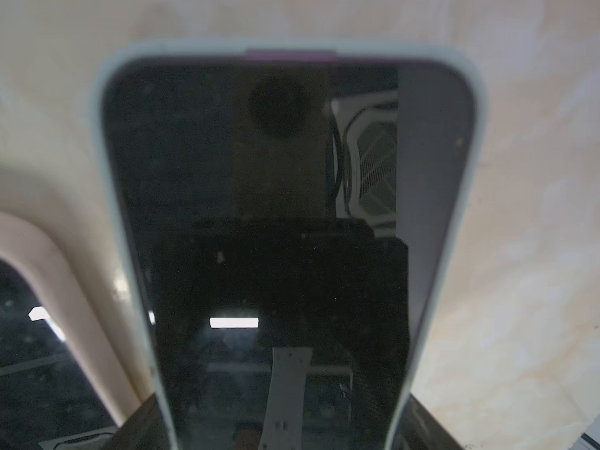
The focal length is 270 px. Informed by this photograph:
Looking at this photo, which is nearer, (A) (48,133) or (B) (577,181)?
(A) (48,133)

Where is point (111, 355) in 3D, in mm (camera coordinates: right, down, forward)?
(-64, 41, 87)

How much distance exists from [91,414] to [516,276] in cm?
15.9

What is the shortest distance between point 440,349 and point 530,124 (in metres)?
0.09

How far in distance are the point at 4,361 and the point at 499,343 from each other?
7.35 inches

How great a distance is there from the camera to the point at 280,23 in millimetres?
56

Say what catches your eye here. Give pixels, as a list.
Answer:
- pale case (274, 233)

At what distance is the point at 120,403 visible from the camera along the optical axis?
89mm

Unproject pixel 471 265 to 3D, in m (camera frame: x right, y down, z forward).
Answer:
(0.058, 0.013, 0.099)

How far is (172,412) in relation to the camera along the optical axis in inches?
3.19

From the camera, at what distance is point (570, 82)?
0.07 m

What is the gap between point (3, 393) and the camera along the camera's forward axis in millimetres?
82

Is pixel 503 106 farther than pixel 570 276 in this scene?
No

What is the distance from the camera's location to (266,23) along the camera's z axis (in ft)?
0.18

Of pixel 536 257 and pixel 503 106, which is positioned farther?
pixel 536 257

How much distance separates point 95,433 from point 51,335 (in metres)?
0.04

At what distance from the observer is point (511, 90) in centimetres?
7.2

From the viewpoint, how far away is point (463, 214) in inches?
3.41
